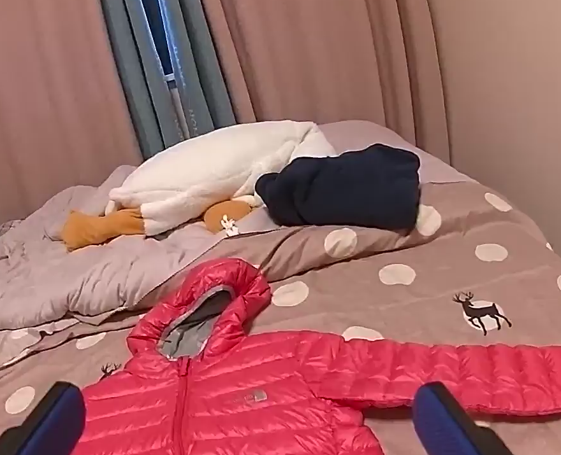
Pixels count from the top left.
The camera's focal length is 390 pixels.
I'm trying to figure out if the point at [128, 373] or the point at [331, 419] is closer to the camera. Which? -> Going with the point at [331, 419].
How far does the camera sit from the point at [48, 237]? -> The depth is 110cm.
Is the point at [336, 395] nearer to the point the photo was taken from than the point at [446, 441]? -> No
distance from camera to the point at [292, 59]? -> The depth is 139cm.
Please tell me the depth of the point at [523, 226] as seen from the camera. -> I'd say 73cm.
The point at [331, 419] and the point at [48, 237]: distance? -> Straight line: 108cm.
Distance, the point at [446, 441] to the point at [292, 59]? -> roughly 148cm
